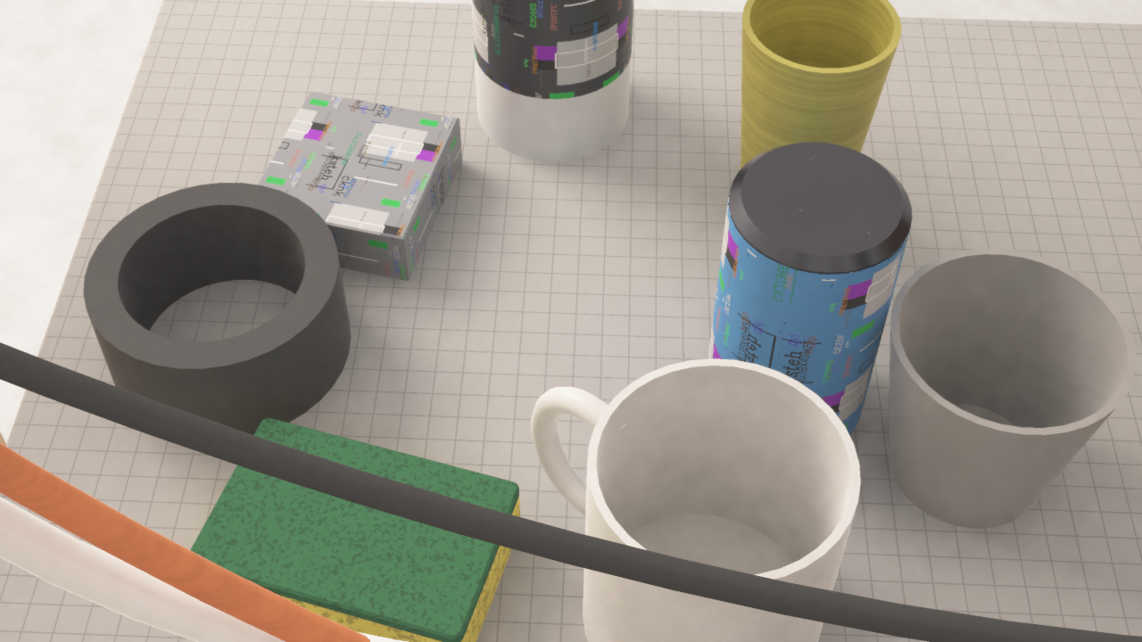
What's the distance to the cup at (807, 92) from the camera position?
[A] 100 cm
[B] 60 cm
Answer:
B
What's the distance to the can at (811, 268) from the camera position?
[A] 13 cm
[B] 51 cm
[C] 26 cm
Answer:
B
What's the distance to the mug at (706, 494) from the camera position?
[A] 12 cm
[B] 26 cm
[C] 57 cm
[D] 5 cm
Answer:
C
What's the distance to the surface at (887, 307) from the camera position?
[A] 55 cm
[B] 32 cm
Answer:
A
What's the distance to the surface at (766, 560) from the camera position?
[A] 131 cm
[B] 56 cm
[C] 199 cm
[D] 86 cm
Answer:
B
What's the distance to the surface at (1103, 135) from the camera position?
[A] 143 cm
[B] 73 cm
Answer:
B
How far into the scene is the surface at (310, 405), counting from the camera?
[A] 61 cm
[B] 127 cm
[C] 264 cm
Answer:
A
